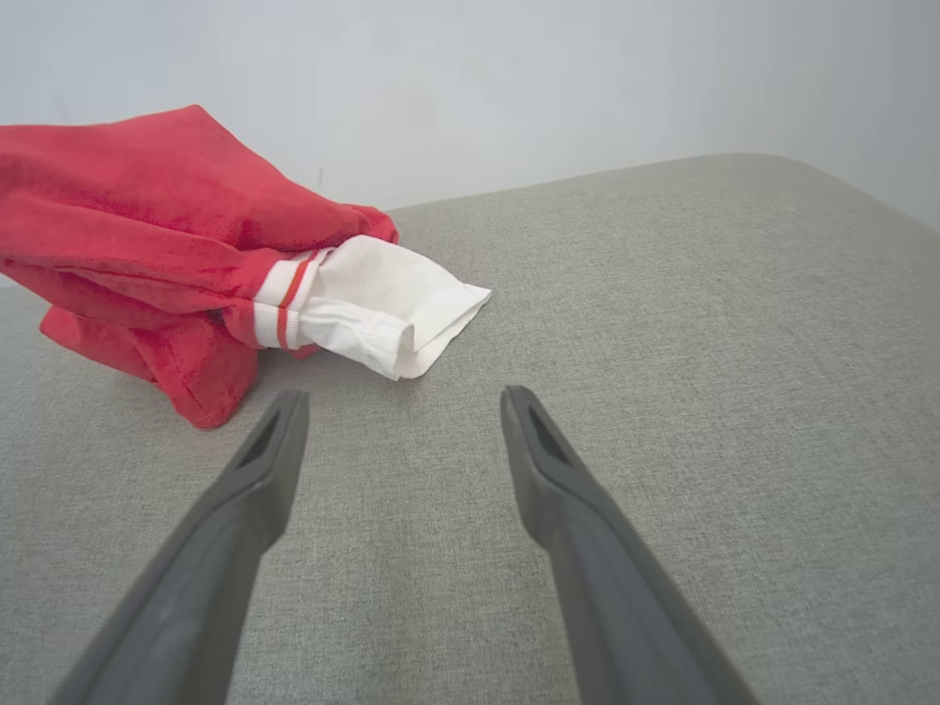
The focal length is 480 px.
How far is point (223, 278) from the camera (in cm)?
19.1
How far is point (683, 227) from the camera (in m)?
0.33
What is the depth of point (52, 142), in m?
0.18
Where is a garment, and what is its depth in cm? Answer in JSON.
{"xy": [157, 244], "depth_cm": 18.1}
